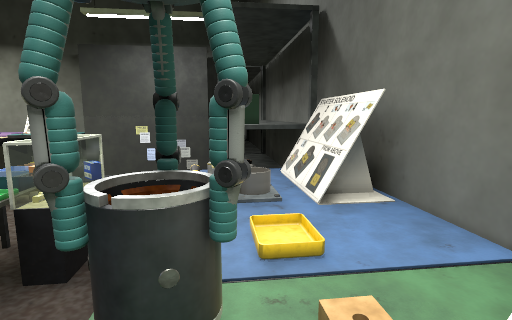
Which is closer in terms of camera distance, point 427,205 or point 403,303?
point 403,303

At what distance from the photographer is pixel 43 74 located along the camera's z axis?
0.144 metres

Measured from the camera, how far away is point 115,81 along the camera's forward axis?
3674mm

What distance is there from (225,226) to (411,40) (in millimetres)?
714

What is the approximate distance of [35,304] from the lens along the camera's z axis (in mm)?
1723

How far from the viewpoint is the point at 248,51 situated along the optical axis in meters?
2.017

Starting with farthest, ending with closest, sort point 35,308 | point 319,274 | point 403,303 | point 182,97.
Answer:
point 182,97
point 35,308
point 319,274
point 403,303

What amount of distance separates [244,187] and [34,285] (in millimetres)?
1937

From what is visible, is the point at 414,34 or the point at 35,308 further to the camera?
the point at 35,308

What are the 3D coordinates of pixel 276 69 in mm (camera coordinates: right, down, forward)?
(151, -668, 2238)

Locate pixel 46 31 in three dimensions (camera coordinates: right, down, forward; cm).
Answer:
(-9.8, -6.0, 14.2)

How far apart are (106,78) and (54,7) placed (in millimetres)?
4010

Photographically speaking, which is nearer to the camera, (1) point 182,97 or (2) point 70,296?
(2) point 70,296

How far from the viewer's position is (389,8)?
777 mm

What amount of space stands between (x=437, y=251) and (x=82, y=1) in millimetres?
536

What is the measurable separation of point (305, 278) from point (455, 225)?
1.192 ft

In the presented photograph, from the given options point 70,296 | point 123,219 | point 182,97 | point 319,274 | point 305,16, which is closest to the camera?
point 123,219

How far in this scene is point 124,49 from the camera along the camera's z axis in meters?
3.636

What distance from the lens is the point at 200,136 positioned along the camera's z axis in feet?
12.781

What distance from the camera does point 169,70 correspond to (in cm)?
22.5

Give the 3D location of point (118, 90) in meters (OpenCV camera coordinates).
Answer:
(-1.674, -0.846, 3.693)

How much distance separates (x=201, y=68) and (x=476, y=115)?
3.585 m

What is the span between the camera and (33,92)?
0.141 metres
